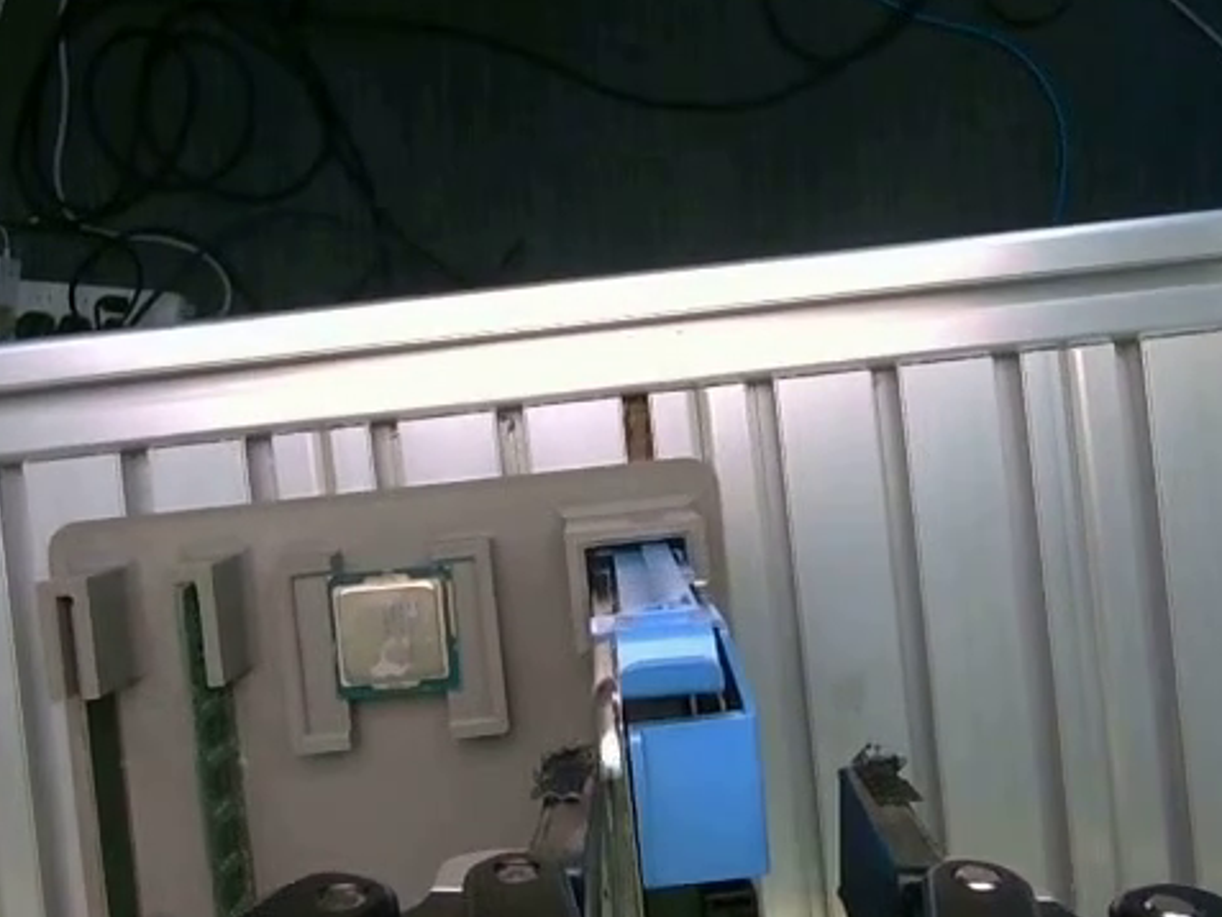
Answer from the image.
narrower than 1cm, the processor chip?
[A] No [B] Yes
A
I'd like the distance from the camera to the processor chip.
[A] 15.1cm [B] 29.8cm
B
